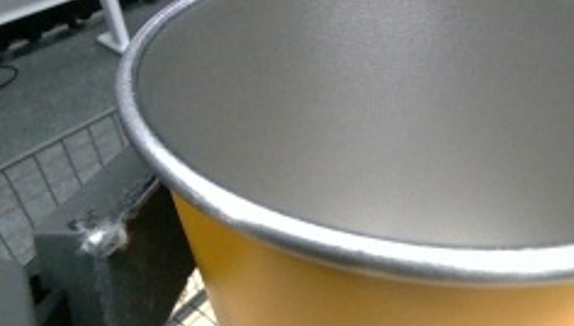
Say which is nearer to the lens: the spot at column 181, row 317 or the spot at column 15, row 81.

the spot at column 181, row 317

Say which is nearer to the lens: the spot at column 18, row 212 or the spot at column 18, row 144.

the spot at column 18, row 212

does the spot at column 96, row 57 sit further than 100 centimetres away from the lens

yes

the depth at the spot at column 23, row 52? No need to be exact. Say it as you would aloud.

two hundred twenty-three centimetres

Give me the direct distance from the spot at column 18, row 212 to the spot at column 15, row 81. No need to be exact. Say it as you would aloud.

seventy-seven centimetres

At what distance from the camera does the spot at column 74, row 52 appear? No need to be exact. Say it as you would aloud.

two hundred nineteen centimetres

